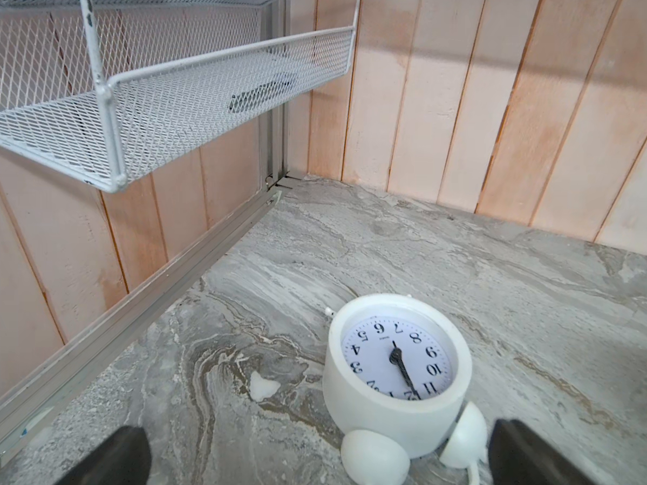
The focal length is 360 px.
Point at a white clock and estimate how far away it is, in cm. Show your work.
Location: (399, 362)
Edge pixels: (334, 421), (466, 390)
Apparent size = √((466 − 334)² + (421 − 390)²) = 136 px
Actual size ≈ 7.6 cm
Distance = focal length × actual size ÷ apparent size = 360 × 7.6 ÷ 136 = 20.1 cm
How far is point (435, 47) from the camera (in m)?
0.42
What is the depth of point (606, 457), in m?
0.21
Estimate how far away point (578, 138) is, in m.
0.40
